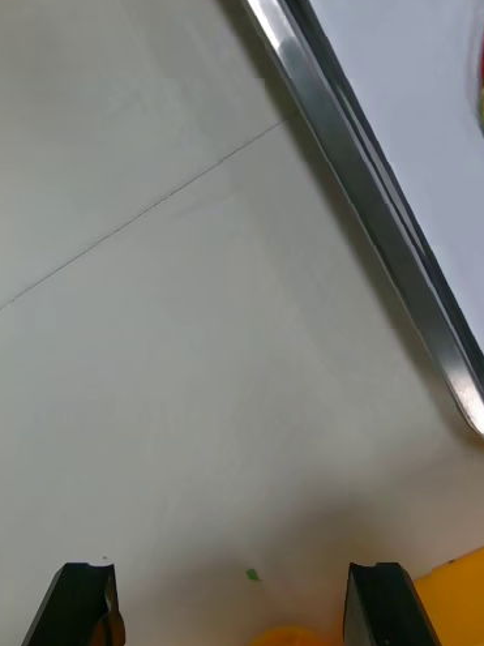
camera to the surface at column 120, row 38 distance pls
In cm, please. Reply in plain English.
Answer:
The depth is 22.0 centimeters.
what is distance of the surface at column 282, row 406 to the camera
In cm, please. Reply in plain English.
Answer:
Its depth is about 25.5 centimeters.
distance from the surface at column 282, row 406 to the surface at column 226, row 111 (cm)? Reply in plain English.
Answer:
14.0 centimeters
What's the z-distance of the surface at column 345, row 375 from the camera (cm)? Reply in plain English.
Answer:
25.2 centimeters or so.
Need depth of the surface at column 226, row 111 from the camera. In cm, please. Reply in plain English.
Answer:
Maybe 22.6 centimeters.
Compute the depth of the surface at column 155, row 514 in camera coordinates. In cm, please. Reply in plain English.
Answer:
Depth: 27.0 centimeters.
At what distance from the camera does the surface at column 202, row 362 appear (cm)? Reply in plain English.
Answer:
Estimated at 25.0 centimeters.
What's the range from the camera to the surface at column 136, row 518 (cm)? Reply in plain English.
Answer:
Its depth is about 27.1 centimeters.
